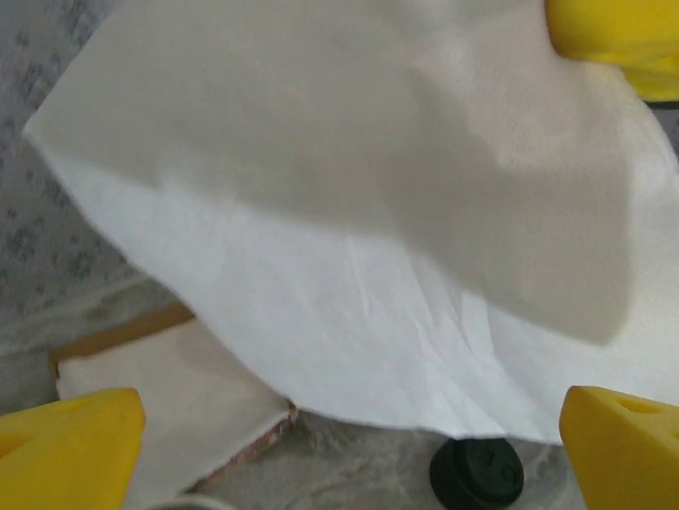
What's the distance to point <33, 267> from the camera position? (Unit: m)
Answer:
Somewhere near 0.558 m.
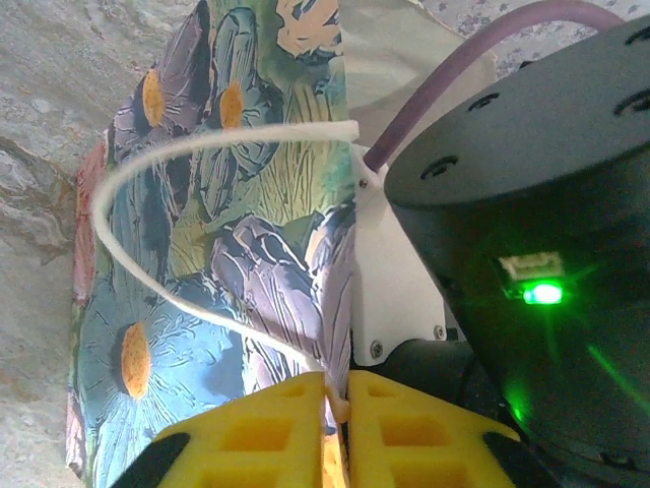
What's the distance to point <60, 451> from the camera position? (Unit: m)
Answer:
Somewhere near 0.263 m.
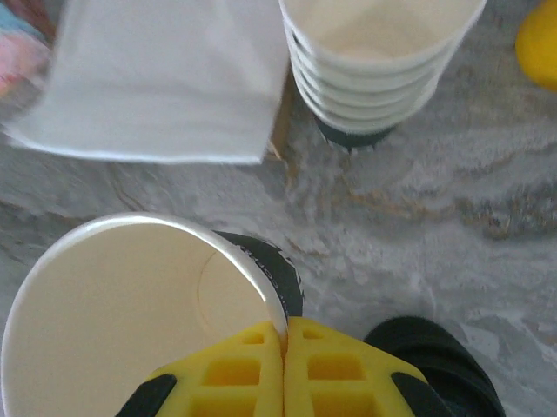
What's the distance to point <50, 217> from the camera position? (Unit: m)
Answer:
Somewhere near 0.349 m.
